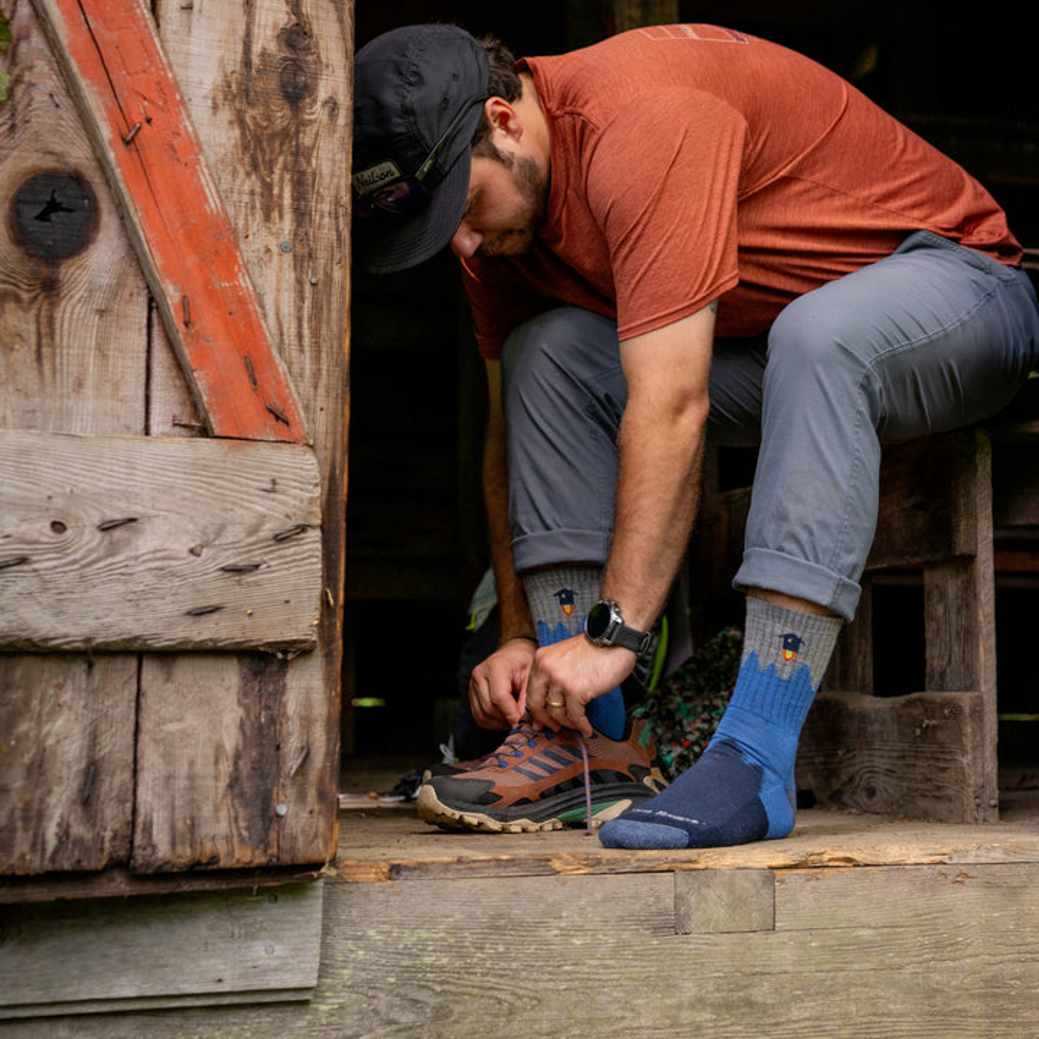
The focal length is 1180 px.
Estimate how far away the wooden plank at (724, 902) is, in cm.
151.5
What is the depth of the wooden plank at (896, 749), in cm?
221.3
